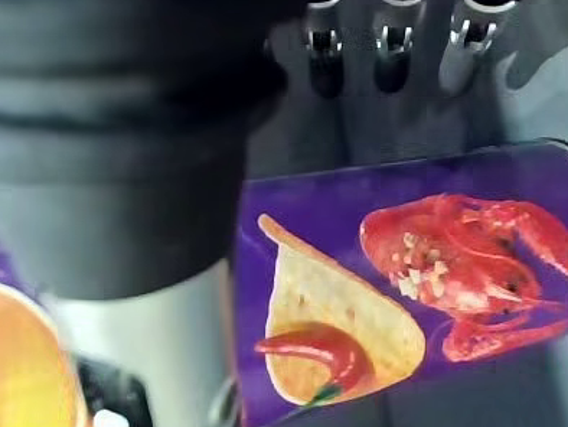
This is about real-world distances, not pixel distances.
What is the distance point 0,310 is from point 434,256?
0.302 feet

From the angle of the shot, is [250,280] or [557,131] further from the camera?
[557,131]

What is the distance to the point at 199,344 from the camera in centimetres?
7.3

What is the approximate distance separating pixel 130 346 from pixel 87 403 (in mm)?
19

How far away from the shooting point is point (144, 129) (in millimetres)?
50

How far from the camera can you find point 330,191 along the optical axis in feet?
0.360

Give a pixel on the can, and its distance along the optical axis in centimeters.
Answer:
[450, 238], 10.9 centimeters

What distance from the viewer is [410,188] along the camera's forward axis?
114 mm

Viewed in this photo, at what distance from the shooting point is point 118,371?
0.071 meters

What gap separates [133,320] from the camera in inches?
2.63

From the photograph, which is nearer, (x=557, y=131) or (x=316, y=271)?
(x=316, y=271)

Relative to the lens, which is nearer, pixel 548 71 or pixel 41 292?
pixel 41 292

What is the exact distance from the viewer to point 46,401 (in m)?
0.086

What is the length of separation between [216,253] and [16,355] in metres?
0.046

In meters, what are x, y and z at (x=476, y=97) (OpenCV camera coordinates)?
(0.083, -0.050, 0.179)

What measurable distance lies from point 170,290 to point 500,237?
0.290 ft

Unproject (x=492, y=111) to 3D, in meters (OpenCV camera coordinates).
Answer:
(0.087, -0.042, 0.173)

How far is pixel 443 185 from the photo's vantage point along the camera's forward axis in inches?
4.57
